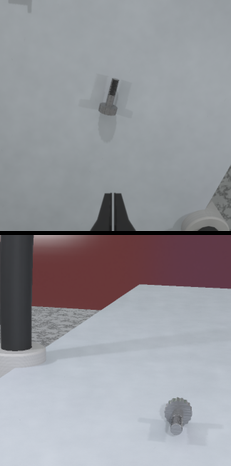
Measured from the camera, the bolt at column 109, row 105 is 28.6cm away.
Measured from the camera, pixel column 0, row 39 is 27.3cm away.
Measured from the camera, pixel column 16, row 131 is 32.1cm away.
